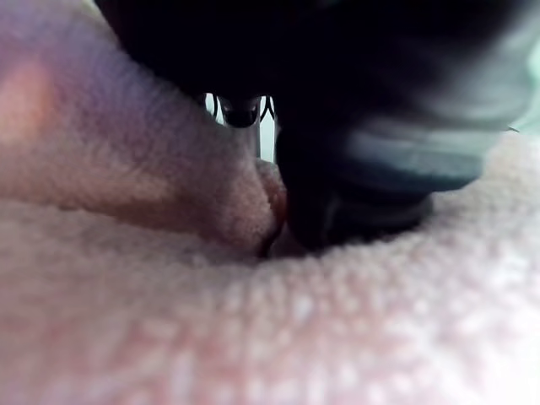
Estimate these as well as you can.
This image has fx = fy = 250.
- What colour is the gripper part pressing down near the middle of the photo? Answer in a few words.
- Black
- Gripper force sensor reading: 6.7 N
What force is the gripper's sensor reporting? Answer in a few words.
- 6.7 N
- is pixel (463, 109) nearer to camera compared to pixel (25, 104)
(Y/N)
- Y.
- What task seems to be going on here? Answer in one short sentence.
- The gripper seems to be grasping or handling a piece of soft cloth.
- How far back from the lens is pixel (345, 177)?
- Roughly 6.0 cm.
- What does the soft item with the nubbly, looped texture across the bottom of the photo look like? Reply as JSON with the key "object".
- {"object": "towel"}
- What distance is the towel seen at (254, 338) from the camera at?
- Roughly 4.9 cm.
